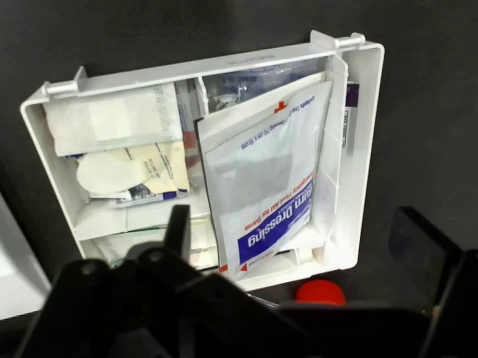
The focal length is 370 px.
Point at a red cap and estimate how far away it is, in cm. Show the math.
Position in the image: (320, 292)
Edges: (292, 289), (343, 292)
Span in pixels = √((343 − 292)² + (292 − 289)²) = 51 px
Actual span ≈ 5.6 cm
Distance = focal length × actual span / span in pixels = 370 × 5.6 / 51 = 40.6 cm
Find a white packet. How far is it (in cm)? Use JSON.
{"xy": [259, 163], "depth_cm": 24.8}
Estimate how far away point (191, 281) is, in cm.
9.5
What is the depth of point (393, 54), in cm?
28.2
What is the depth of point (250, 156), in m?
0.24
